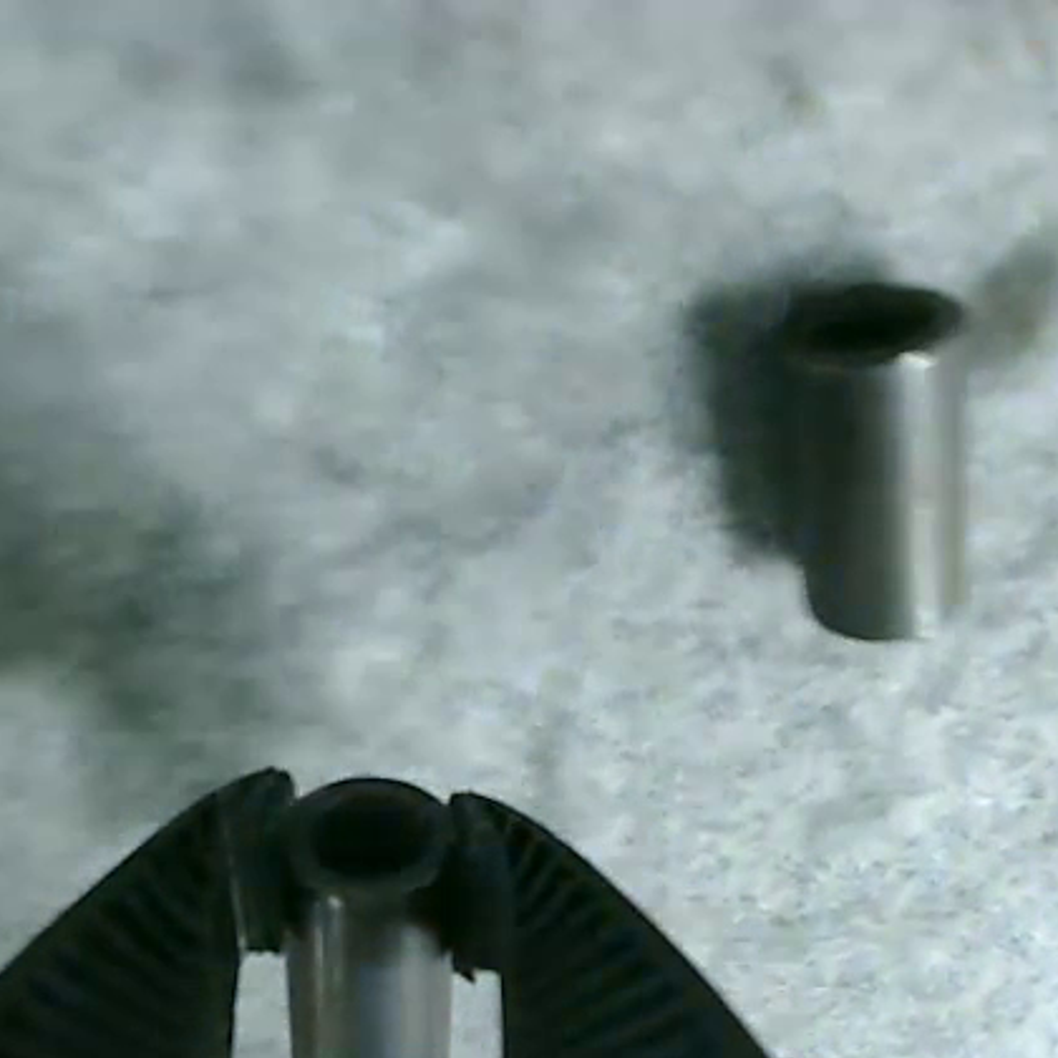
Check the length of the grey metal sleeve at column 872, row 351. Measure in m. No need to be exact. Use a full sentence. Along its longest axis, the grey metal sleeve at column 872, row 351 measures 0.04m.
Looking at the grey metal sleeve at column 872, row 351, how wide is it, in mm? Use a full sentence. A grasp on the grey metal sleeve at column 872, row 351 requires a jaw opening of about 16mm.
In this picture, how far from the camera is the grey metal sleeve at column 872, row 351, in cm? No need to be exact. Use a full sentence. In camera coordinates, the grey metal sleeve at column 872, row 351 has a depth of 11cm.
